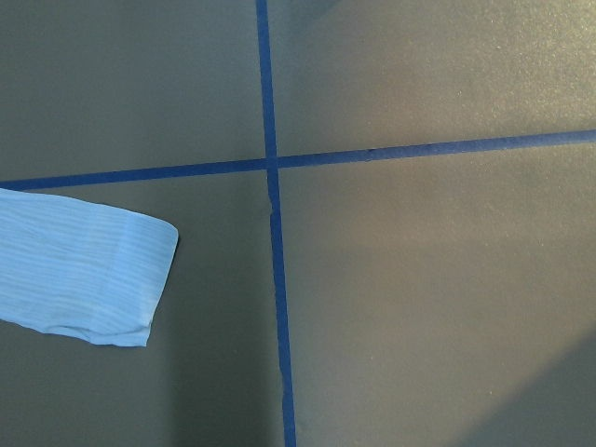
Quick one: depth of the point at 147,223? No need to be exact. 387 mm.
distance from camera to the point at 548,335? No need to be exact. 361 mm.
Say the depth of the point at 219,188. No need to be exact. 387 mm.
